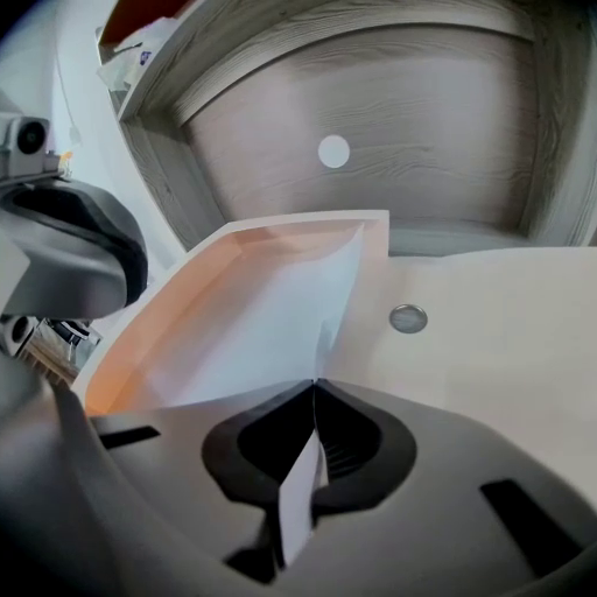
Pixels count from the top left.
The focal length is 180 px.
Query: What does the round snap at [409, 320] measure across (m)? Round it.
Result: 0.03 m.
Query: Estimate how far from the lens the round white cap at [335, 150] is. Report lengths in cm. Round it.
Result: 22 cm.
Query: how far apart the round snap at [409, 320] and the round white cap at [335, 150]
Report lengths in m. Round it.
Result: 0.26 m.
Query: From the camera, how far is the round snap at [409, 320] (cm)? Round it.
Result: 13 cm.
